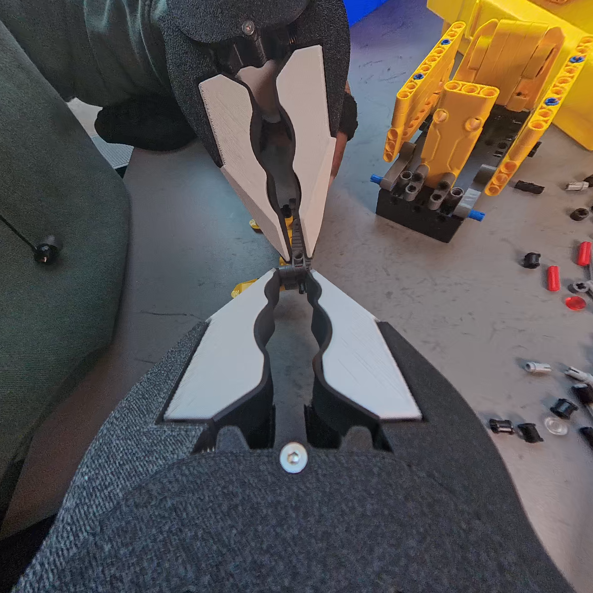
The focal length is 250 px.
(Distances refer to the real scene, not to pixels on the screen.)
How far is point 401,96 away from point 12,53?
0.28m

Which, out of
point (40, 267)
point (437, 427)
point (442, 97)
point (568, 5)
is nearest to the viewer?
point (437, 427)

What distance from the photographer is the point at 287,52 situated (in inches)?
5.07

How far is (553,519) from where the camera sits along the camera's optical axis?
0.385 feet

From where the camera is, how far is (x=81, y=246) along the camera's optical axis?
0.647 ft

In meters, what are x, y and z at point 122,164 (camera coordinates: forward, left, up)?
(0.293, 0.204, 0.155)

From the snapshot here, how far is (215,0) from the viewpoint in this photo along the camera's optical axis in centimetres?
11.7

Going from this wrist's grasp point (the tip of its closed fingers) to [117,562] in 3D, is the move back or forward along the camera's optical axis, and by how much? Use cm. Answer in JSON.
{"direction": "back", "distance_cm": 11.4}

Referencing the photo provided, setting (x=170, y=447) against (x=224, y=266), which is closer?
(x=170, y=447)

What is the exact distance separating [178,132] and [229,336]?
0.896 feet

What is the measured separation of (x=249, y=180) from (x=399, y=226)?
115 mm

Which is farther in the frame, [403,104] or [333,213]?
[333,213]

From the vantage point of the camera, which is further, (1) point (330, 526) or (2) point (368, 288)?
(2) point (368, 288)

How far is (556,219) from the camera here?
0.548 ft

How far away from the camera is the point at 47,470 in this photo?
0.17 m

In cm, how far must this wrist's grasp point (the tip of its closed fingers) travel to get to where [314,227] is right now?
2.9

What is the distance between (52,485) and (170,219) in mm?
215

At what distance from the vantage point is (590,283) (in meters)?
0.14

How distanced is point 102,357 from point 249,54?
22.5cm

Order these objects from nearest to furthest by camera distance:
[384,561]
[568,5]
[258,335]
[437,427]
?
[384,561]
[437,427]
[258,335]
[568,5]

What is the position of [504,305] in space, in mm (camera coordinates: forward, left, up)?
(155, -129, -6)

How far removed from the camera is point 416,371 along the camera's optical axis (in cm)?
7.5

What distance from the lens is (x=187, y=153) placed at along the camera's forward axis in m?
0.26

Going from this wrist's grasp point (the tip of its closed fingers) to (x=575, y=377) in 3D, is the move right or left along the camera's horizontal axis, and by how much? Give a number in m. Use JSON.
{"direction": "right", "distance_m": 0.149}

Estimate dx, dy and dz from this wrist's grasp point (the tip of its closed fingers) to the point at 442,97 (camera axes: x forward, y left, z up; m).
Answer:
(-0.032, -0.071, 0.082)

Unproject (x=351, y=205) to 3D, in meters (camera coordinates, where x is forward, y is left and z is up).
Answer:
(0.202, -0.045, 0.074)

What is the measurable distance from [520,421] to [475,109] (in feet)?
0.52
